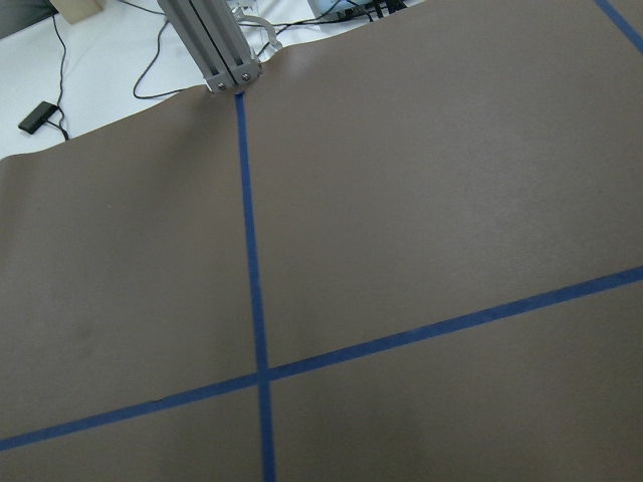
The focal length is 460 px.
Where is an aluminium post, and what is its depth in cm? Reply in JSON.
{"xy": [216, 45], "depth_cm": 53.4}
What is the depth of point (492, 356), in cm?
33.1
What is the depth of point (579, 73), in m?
0.441
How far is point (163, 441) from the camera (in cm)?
37.6
